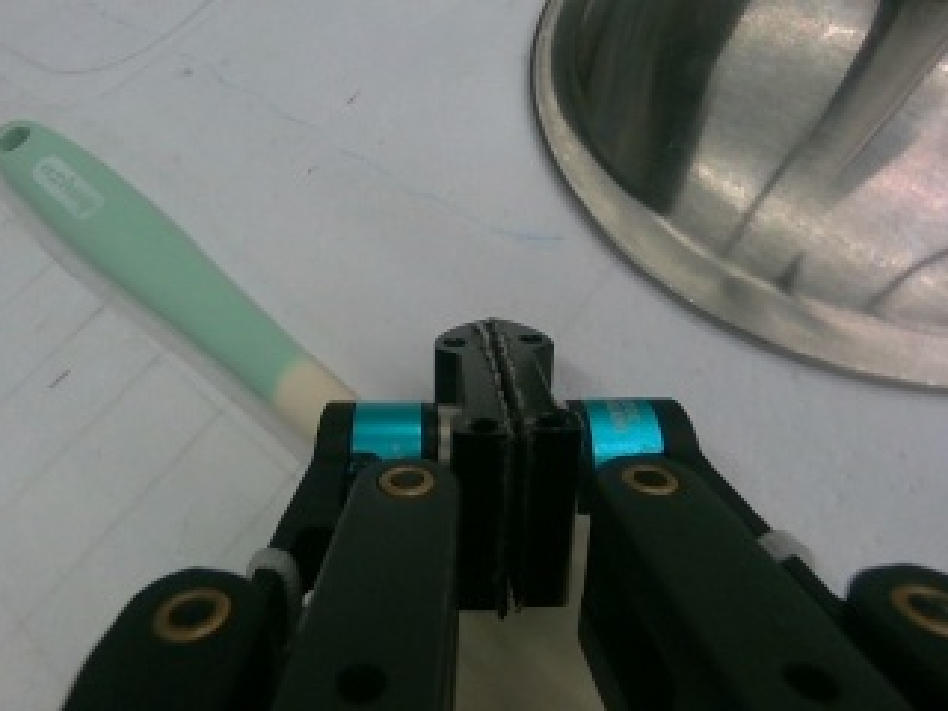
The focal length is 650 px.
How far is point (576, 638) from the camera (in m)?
0.08
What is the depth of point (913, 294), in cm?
10.2
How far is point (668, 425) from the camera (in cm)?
7.9
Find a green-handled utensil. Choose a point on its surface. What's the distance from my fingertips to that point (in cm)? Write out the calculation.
Where the fingertips would meet: at (470, 392), depth ≈ 11.2 cm
Green-handled utensil: at (105, 217), depth ≈ 13.9 cm
Forward = object depth - fingertip depth = 13.9 - 11.2 = 2.7 cm
Right of the fingertips ≈ -7.7 cm
Down from the fingertips ≈ -3.6 cm
Distance = √(forward² + right² + down²) = √(2.7² + (-7.7)² + (-3.6)²) = 8.9 cm
